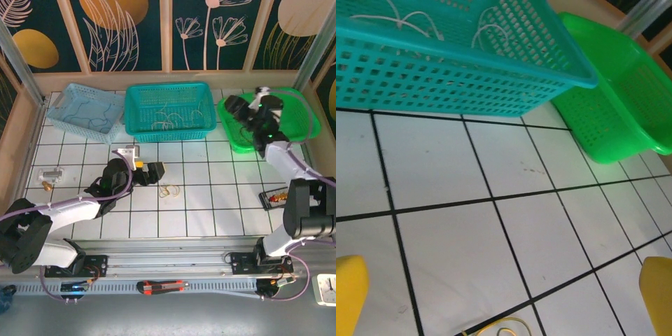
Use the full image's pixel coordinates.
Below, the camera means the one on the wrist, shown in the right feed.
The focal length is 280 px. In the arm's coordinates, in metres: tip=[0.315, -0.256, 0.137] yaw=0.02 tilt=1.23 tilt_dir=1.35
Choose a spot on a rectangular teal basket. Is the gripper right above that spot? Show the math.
Rectangular teal basket: pixel (416, 77)
Spot straight below the gripper: (392, 328)
Error right in the picture ≈ -0.041 m, ignoring height (the point only appears right of the landing spot because of the viewpoint)
Error up in the picture ≈ 0.166 m
Picture right, in the arm's axes = (cos(yaw), sin(yaw)) = (cos(0.02), sin(0.02)) = (1.000, 0.020)
Picture up, in the arm's axes = (-sin(yaw), cos(yaw)) = (-0.020, 1.000)
Move = error right · picture right + error up · picture up = -0.041 · (1.000, 0.020) + 0.166 · (-0.020, 1.000) = (-0.044, 0.165) m
Goal = tip + move = (0.315, -0.256) + (-0.044, 0.165) = (0.271, -0.091) m
Length of the move = √((-0.044)² + 0.165²) = 0.171 m
Lined up (within 0.02 m)? 0.171 ≥ 0.02, so no
